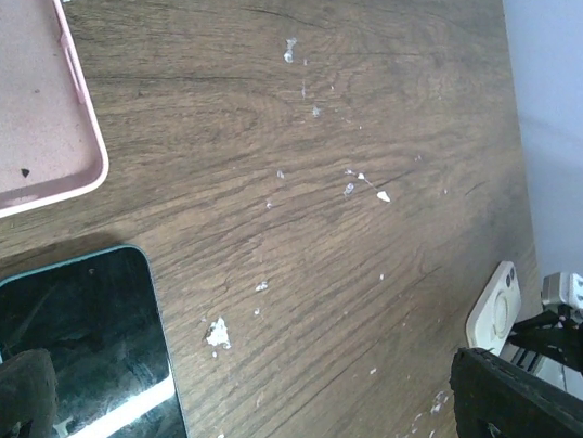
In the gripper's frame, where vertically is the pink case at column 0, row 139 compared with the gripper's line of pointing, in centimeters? 3.0 centimeters up
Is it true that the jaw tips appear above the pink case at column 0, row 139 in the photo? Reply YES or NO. NO
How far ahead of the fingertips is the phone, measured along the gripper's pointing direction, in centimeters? 8.1 centimeters
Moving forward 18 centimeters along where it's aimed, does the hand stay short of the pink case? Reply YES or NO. NO
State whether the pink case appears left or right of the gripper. left
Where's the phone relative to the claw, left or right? left
